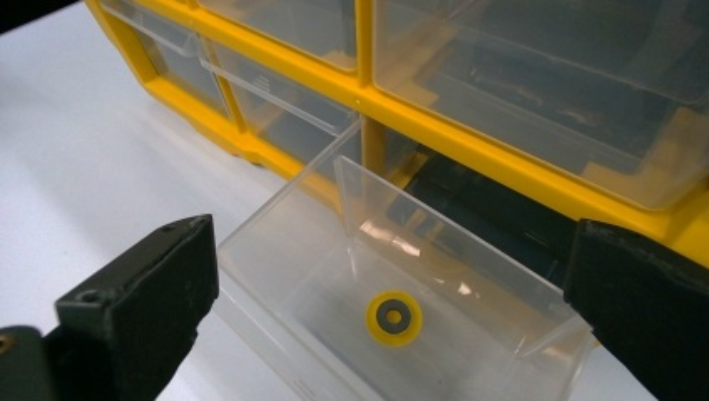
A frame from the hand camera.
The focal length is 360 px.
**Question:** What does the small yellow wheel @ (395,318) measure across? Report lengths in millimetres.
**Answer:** My estimate is 28 mm.

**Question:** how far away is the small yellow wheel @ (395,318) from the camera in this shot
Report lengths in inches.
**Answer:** Depth: 7.5 in.

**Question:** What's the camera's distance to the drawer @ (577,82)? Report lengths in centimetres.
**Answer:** Looks like 10.4 cm.

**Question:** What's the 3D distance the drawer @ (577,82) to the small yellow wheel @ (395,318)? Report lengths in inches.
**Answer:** About 5.4 in.

